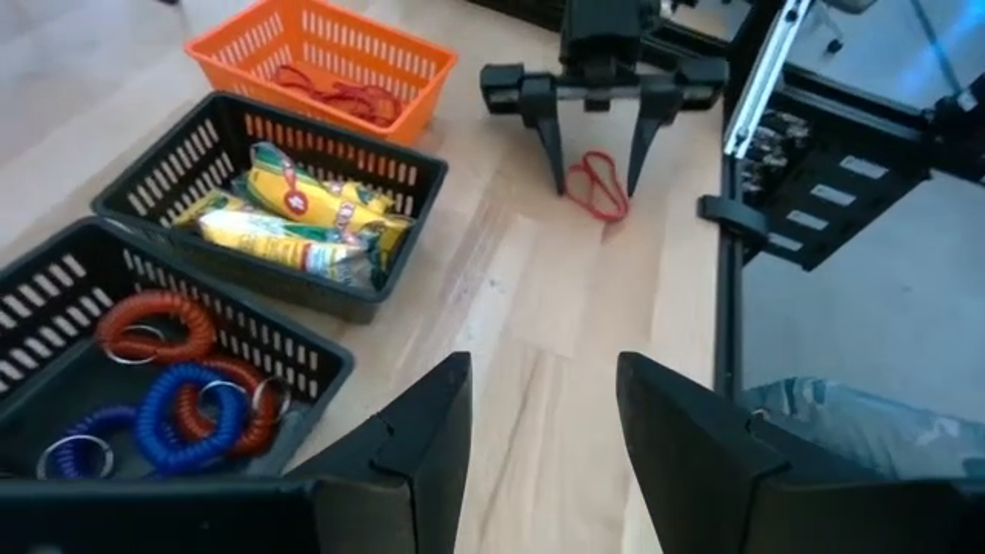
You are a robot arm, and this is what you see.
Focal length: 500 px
**Question:** Which way should the black basket at (196, 159) be pushed to move it toward the nearest side edge of the photo, left or right?
**Answer:** Left

**Question:** Suppose the image is mirrored so that its left and right trade places. Is the black basket at (196, 159) then on the left or right side?
**Answer:** Right

